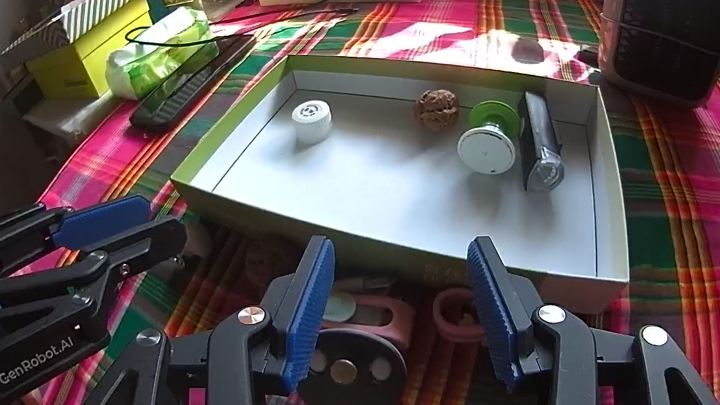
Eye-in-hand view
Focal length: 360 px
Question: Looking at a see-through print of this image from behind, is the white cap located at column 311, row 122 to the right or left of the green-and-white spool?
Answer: Right

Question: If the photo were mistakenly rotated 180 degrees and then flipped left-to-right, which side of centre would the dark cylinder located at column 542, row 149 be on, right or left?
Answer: Right

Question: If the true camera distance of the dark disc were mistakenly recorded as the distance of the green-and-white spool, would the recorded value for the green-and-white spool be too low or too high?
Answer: Too low

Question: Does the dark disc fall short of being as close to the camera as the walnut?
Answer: No

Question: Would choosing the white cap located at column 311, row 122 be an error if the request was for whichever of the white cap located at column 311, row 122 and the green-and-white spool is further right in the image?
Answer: Yes

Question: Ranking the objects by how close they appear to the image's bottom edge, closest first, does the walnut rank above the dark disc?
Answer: No

